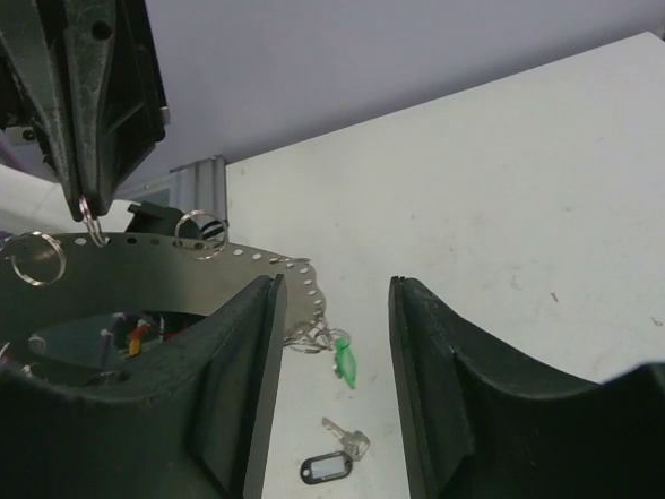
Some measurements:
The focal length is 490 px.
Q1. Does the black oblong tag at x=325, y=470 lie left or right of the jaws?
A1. Left.

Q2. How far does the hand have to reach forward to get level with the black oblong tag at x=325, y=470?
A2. 3.2 cm.

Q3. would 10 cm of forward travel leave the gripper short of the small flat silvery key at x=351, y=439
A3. No.

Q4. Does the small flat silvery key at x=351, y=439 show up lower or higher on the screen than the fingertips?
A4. Lower.

